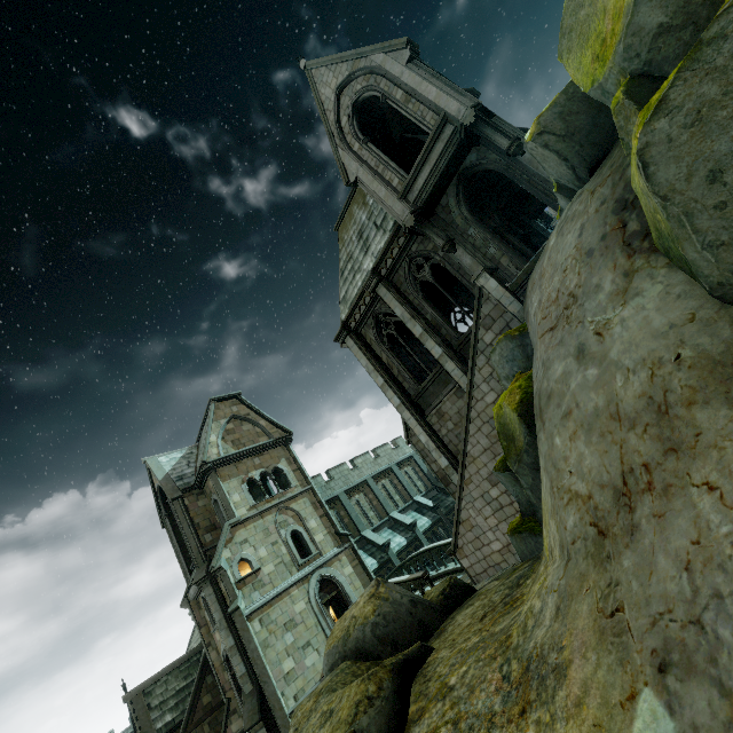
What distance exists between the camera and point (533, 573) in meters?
6.50

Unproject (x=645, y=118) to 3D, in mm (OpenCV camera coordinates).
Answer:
(2690, -2392, 3535)

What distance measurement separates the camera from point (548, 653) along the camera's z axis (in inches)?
148

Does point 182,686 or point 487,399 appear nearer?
point 487,399

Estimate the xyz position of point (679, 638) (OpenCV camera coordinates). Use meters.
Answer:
(2.22, 1.93, 2.60)

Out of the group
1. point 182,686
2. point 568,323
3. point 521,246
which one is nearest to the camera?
point 568,323

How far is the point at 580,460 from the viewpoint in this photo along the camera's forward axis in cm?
457

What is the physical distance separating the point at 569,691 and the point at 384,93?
17.8m

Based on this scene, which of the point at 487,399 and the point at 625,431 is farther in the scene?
the point at 487,399

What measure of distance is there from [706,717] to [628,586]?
3.56ft

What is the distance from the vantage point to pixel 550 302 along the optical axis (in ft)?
22.8

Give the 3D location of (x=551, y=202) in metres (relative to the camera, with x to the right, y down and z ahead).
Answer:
(6.10, -5.42, 12.08)

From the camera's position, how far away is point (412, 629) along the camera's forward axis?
7.68m

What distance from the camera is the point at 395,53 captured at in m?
13.7

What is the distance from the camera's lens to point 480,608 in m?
6.97

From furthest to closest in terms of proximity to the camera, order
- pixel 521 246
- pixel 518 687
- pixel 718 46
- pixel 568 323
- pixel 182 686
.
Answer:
pixel 182 686
pixel 521 246
pixel 568 323
pixel 518 687
pixel 718 46

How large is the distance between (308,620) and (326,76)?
2678 centimetres

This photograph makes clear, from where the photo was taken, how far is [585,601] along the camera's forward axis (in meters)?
3.63

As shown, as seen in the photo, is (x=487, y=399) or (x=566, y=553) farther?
(x=487, y=399)

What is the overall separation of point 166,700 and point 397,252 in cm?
3071

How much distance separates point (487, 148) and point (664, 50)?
30.3 feet

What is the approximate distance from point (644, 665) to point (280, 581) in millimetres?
21610

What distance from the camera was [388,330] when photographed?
58.7 feet
